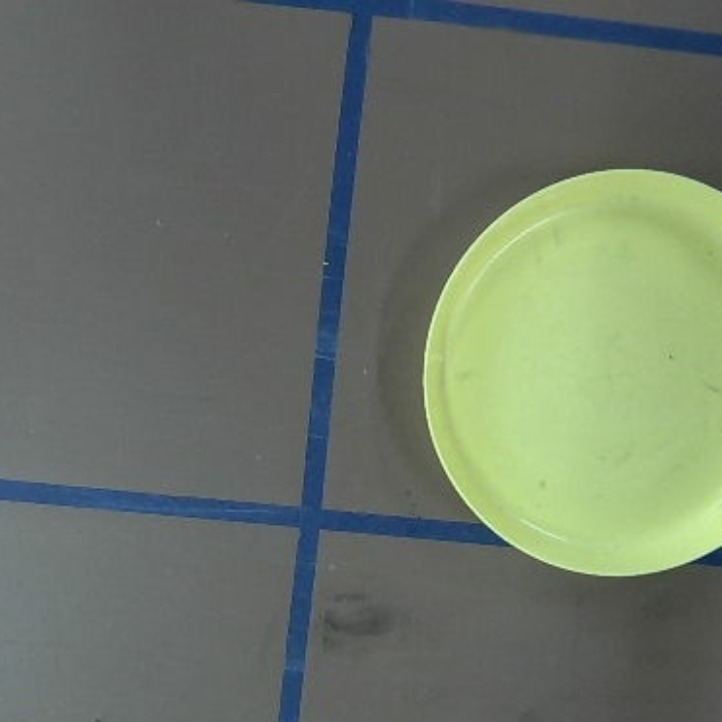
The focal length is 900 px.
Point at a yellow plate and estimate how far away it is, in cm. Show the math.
Location: (625, 359)
Edge pixels: (622, 170), (622, 575)
Apparent span = 575 - 170 = 405 px
Real span ≈ 18.5 cm
Distance = focal length * real span / apparent span = 900 * 18.5 / 405 = 41.1 cm
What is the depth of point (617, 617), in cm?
43.9
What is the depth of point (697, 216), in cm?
40.9
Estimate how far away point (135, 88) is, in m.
0.406
